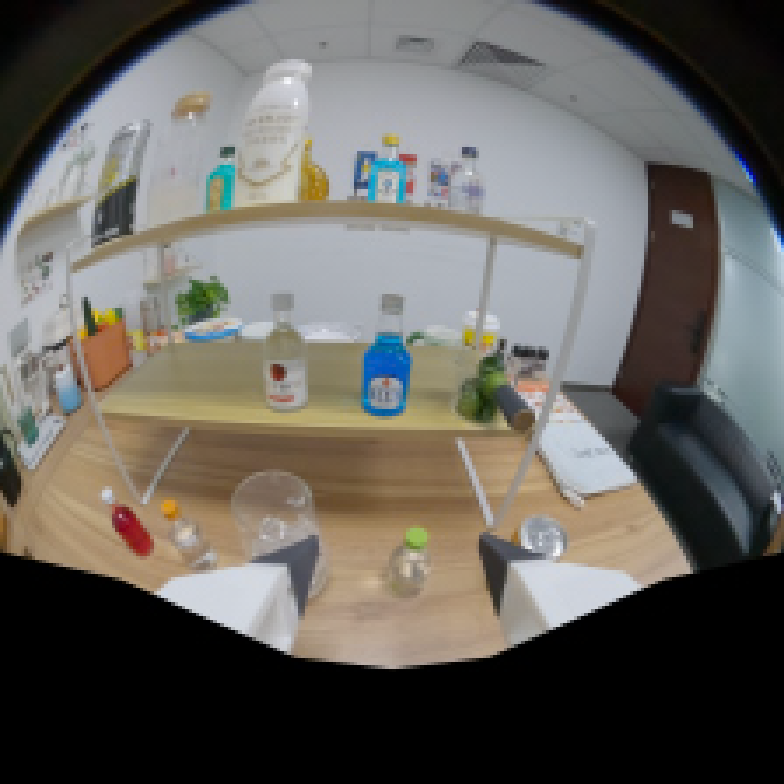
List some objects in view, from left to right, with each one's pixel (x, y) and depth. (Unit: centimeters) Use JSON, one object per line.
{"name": "bottle with orange cap", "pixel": [187, 537], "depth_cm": 21.9}
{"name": "two-tier shelf rack", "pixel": [190, 386], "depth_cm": 27.7}
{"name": "green potted plant", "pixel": [204, 299], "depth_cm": 121.6}
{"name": "clear glass bowl", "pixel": [271, 509], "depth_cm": 24.1}
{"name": "clear liquor bottle", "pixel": [285, 355], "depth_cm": 22.8}
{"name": "clear liquor bottle", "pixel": [386, 365], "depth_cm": 23.8}
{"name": "clear liquor bottle", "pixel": [386, 183], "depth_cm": 24.9}
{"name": "small jar with green lid", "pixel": [411, 565], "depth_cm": 22.6}
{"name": "clear liquor bottle", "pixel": [467, 187], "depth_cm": 25.4}

